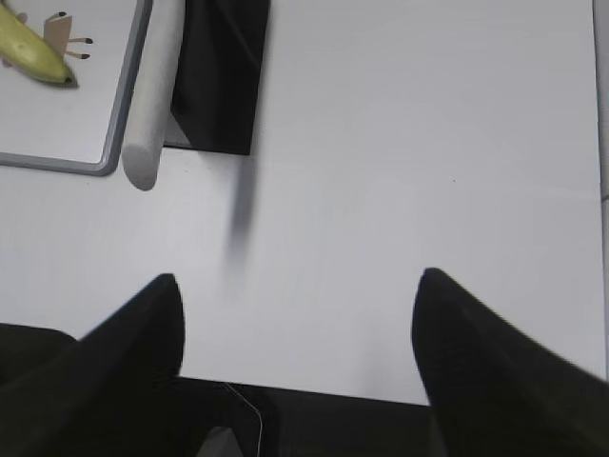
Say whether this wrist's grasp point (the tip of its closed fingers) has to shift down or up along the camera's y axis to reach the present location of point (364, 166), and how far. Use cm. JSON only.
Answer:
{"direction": "up", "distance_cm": 6.4}

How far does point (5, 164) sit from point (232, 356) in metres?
0.251

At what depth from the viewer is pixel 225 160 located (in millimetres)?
403

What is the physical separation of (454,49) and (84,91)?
330mm

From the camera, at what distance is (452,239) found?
390 mm

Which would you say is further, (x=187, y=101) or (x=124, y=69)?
(x=124, y=69)

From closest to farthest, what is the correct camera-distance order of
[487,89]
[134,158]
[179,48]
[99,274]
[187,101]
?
[134,158], [179,48], [187,101], [99,274], [487,89]

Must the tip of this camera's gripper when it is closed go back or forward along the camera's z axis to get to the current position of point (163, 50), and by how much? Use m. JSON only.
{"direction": "forward", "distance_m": 0.150}

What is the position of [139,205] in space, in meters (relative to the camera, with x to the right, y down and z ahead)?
(-0.141, -0.005, 0.395)

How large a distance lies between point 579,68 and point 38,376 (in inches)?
18.77

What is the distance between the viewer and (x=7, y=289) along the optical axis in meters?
0.380

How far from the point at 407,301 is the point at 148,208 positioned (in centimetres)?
22.8

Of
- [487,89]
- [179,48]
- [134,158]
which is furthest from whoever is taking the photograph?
[487,89]

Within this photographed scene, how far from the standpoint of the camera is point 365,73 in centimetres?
42.1

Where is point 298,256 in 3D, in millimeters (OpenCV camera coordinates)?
(-7, 38, 387)

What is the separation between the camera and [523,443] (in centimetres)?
6.8

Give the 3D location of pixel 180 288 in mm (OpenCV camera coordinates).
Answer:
(-102, 63, 381)

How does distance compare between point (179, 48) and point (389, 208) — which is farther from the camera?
point (389, 208)

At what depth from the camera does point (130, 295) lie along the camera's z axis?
379 millimetres

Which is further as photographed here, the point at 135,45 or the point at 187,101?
the point at 135,45

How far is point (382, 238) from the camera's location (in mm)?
390

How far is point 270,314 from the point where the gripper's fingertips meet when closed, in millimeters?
264

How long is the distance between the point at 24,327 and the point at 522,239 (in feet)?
1.345

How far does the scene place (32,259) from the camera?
0.385 meters

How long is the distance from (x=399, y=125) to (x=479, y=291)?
0.511 feet

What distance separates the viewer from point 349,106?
0.415m

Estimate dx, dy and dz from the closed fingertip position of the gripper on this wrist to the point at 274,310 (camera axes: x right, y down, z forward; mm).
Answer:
(-25, 55, 256)
